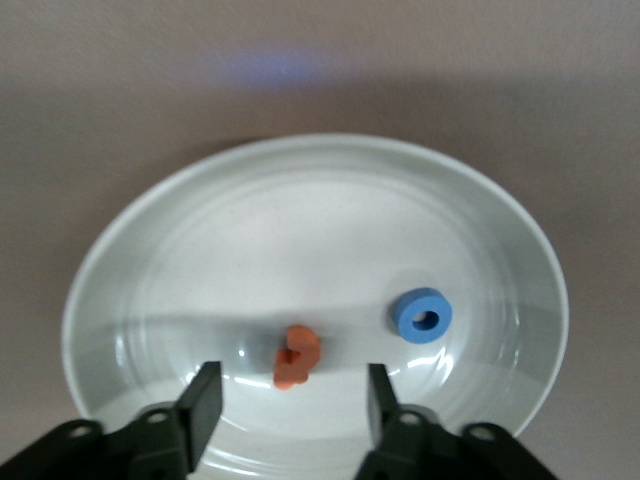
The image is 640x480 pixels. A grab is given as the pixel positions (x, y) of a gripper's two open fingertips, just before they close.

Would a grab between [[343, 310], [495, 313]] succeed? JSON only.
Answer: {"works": false, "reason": "blocked"}

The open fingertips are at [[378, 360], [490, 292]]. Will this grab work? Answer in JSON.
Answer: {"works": false, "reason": "blocked"}

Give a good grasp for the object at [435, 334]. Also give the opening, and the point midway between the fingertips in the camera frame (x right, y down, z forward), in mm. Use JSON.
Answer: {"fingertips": [[417, 354], [426, 268]], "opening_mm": 45, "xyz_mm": [44, 32, 170]}

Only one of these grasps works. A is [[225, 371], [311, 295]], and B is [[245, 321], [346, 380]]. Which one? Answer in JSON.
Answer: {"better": "B", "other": "misses"}

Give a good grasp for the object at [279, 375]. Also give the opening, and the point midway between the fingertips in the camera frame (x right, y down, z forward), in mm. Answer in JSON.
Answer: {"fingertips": [[258, 340], [332, 370]], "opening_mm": 38, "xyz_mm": [-12, 52, 175]}

